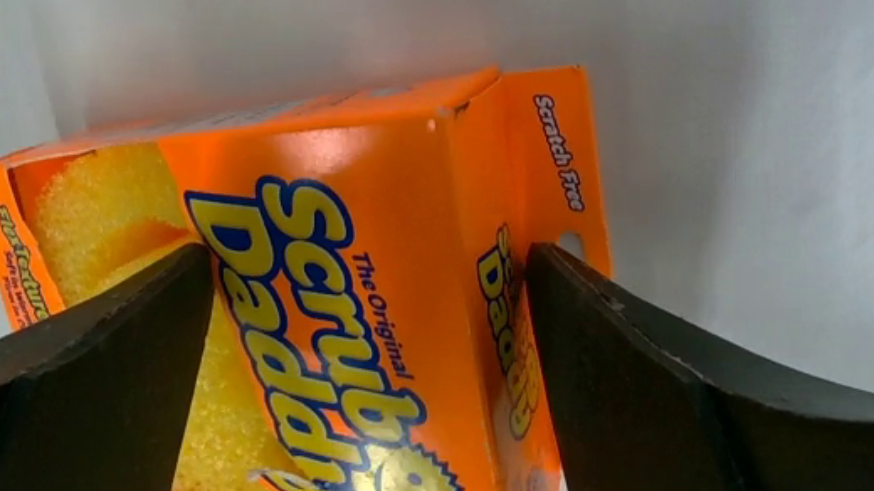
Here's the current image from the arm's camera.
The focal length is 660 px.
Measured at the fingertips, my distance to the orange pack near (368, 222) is 2.9 centimeters.
